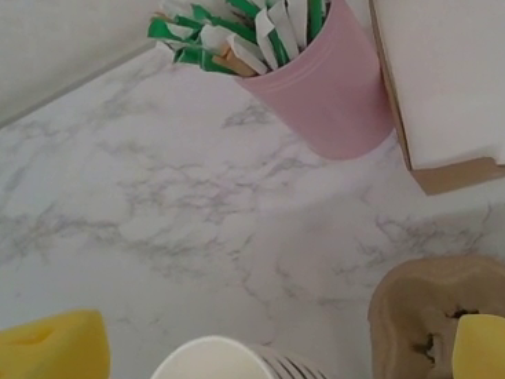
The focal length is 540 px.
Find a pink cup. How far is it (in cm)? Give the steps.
Pixel: (328, 95)
Edges: (291, 129), (373, 48)
Size in the image = √((373 - 291)² + (129 - 48)²) = 115 px
Actual size ≈ 9.7 cm
Distance = focal length × actual size / size in the image = 540 × 9.7 / 115 = 45.5 cm
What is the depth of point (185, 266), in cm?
54.7
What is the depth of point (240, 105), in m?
0.605
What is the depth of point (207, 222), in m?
0.557
